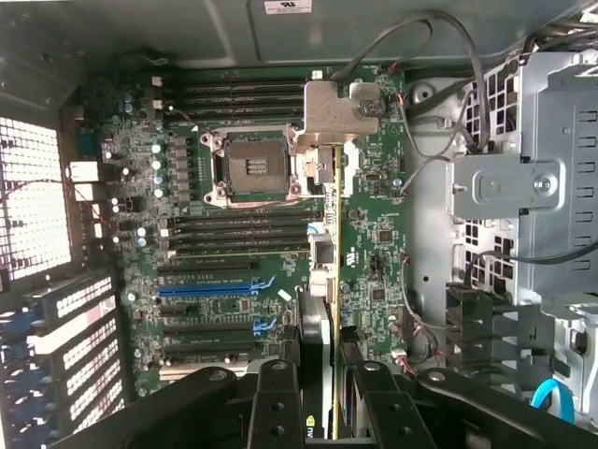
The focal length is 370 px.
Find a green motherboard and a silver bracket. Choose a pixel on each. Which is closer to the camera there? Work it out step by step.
Green motherboard: pixel (215, 273), depth ≈ 35.9 cm
Silver bracket: pixel (491, 186), depth ≈ 27.7 cm
Depths: 27.7 < 35.9
Closer to the camera: silver bracket
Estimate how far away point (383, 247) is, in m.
0.36
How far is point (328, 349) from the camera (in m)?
0.13
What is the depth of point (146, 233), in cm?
35.3
